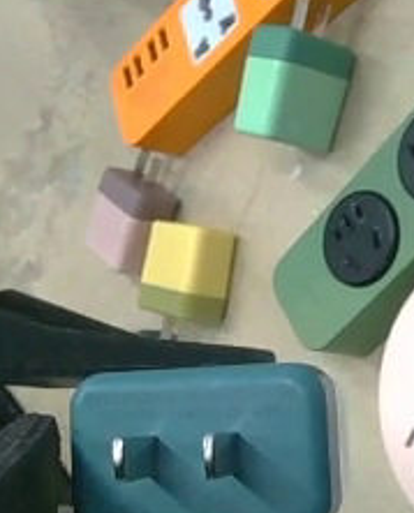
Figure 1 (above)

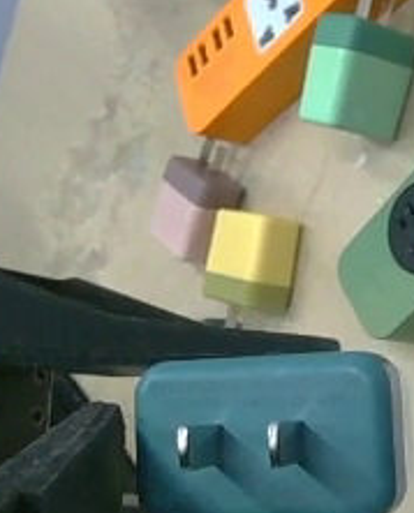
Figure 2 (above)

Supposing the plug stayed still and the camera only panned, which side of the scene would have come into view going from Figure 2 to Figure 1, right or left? Right.
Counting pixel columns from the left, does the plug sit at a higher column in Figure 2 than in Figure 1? Yes.
